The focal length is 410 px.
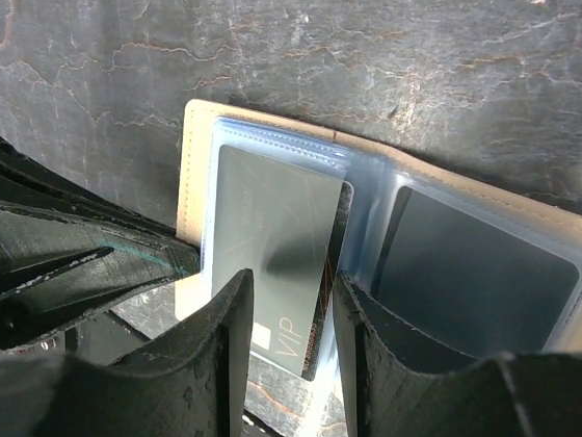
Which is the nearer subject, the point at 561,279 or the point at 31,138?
the point at 561,279

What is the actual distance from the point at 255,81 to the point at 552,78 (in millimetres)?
99

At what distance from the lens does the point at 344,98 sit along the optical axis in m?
0.141

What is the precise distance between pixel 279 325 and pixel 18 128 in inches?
8.68

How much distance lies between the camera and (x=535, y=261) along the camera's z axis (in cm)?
11.5

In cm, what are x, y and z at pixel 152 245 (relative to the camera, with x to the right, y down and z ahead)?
(-5.5, 1.1, 16.2)

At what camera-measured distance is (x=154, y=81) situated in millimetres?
188

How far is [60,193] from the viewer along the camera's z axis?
0.154m

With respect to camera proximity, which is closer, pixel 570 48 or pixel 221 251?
pixel 570 48

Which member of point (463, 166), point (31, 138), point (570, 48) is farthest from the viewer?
point (31, 138)

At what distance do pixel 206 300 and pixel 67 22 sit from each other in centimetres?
15.9

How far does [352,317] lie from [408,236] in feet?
0.148

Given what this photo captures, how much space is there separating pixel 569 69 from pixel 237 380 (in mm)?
118

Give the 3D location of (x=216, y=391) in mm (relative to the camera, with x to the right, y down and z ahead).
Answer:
(-15, 34, 79)

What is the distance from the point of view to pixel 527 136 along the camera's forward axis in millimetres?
115

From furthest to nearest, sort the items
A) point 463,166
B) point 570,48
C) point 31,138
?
1. point 31,138
2. point 463,166
3. point 570,48

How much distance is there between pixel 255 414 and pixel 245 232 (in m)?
0.108

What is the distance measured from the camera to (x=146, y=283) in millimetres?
169

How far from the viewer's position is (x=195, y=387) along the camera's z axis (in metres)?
0.062

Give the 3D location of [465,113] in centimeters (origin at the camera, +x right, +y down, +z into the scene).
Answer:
(5.2, -3.1, 12.2)

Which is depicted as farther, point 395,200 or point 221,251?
point 221,251

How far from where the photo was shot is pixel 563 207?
0.373 feet

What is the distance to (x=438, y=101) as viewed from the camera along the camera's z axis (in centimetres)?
12.5
